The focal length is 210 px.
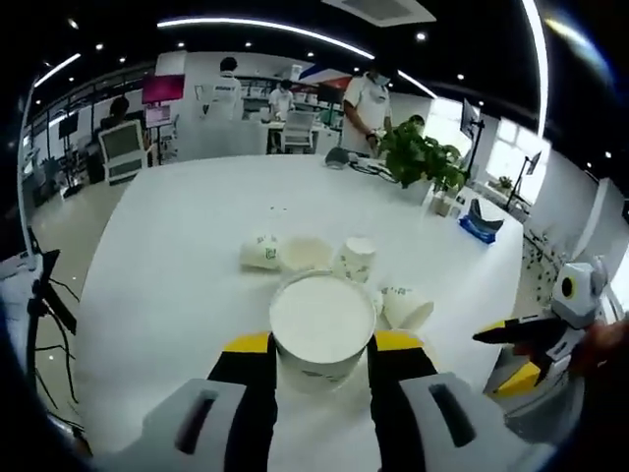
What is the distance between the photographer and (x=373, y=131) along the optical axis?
1.391m

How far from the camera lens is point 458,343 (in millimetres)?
266

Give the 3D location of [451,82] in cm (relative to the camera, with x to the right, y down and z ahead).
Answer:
(326.1, -377.8, 324.0)

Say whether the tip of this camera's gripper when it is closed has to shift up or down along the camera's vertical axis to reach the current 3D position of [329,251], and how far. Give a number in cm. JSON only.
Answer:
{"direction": "up", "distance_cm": 2.9}

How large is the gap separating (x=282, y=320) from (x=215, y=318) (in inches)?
8.49

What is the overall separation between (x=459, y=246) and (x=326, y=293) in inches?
25.07

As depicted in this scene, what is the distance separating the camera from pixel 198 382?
0.168 ft

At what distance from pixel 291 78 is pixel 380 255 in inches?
223.71

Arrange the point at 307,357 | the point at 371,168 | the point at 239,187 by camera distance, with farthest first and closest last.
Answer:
the point at 371,168 > the point at 239,187 > the point at 307,357

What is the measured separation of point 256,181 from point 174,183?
0.309 meters

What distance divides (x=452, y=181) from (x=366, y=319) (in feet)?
2.696

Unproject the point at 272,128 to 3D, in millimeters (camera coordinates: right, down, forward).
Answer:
(-671, -1561, 2684)

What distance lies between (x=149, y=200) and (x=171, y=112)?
243.9 cm

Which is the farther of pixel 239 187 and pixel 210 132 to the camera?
pixel 210 132

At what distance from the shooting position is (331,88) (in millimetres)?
3474

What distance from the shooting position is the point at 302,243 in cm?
29.8

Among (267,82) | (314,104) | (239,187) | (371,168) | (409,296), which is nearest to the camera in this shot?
(409,296)

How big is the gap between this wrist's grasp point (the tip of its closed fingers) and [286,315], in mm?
30

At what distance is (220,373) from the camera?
6.4cm

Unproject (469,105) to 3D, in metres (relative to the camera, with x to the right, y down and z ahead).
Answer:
(1.531, -1.326, 1.378)

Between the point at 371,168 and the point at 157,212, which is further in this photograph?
the point at 371,168

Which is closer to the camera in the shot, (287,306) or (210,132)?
(287,306)

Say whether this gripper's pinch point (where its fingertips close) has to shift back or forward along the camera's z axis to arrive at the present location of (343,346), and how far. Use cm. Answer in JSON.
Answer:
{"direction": "back", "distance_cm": 3.6}

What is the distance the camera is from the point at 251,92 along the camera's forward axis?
12.767ft

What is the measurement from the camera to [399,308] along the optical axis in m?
0.261

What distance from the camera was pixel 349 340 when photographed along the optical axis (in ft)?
0.294

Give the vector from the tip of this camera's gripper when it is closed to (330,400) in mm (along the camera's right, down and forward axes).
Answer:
(16, 144, 64)
